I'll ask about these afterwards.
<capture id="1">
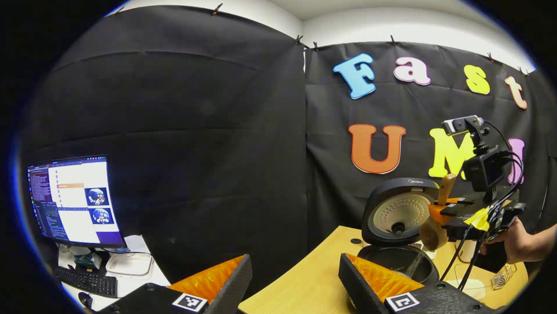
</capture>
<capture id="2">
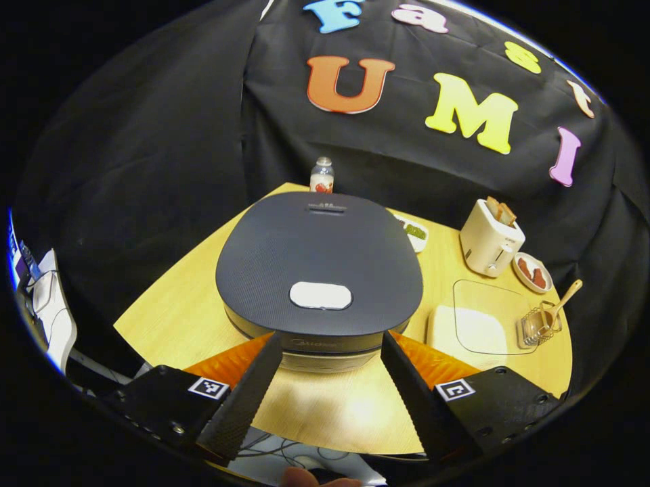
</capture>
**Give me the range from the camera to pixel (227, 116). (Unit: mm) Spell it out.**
Six hundred forty-eight millimetres

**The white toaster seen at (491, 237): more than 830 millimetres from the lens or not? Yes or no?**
No

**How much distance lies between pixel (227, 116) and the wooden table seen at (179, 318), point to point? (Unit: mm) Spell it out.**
Eight hundred three millimetres

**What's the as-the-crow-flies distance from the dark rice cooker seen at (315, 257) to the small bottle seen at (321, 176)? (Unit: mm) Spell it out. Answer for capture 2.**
Three hundred sixty-two millimetres

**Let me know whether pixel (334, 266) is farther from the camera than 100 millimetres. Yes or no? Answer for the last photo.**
Yes

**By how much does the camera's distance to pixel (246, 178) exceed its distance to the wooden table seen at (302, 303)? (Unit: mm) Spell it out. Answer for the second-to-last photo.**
Five hundred twelve millimetres

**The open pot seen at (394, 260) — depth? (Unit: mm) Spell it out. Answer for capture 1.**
Three hundred seventy-five millimetres

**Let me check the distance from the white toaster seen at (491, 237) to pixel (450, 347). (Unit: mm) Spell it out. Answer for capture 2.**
Three hundred eighteen millimetres

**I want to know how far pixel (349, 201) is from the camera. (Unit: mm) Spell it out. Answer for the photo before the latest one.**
Nine hundred forty-nine millimetres

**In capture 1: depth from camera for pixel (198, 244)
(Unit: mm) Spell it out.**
Six hundred eighty-two millimetres

